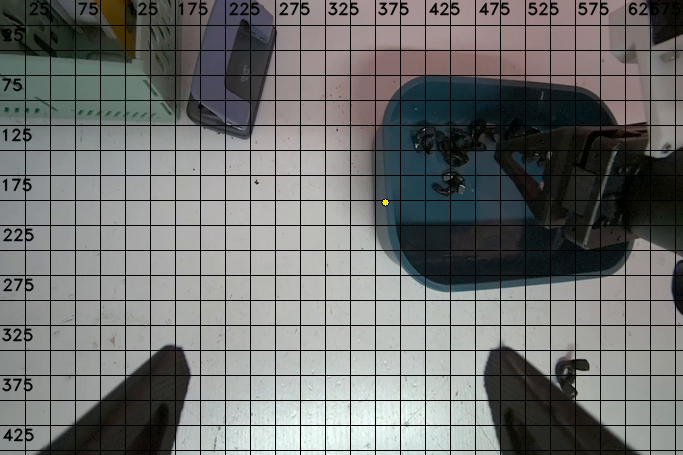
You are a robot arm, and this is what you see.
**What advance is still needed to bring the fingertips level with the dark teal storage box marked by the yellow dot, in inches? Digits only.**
6.1

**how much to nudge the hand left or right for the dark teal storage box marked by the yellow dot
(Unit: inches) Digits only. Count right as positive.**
1.6

